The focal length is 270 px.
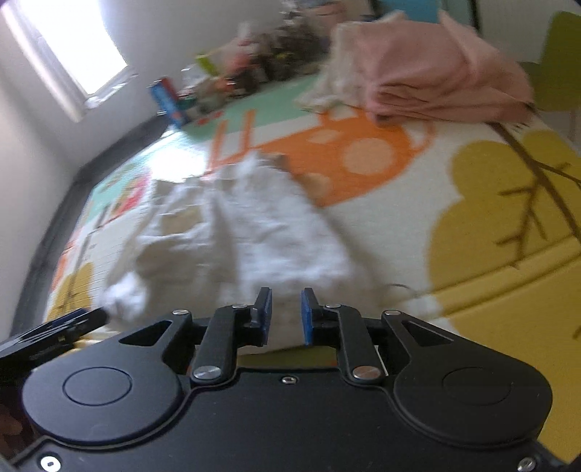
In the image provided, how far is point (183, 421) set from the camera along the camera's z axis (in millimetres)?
39

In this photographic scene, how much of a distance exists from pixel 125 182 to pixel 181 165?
9.92 inches

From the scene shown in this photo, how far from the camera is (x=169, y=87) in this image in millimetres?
607

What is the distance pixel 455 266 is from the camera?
0.21 meters

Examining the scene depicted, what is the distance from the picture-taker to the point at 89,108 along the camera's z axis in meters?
1.26

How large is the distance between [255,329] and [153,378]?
0.04 metres

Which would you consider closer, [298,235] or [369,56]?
[298,235]

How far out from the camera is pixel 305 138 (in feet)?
1.37

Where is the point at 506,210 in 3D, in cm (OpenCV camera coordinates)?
(22.2, -2.1, 21.1)

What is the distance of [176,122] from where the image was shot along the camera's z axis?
0.68 m

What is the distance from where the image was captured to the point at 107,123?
4.355 feet

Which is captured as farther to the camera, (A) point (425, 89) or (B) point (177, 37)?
(B) point (177, 37)

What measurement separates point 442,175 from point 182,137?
1.979 feet

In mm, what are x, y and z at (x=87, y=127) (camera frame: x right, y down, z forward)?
(-1317, -671, 1320)

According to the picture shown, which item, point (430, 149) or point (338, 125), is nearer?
point (430, 149)

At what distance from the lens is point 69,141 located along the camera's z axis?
1.35 m

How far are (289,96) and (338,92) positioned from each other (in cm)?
14.2
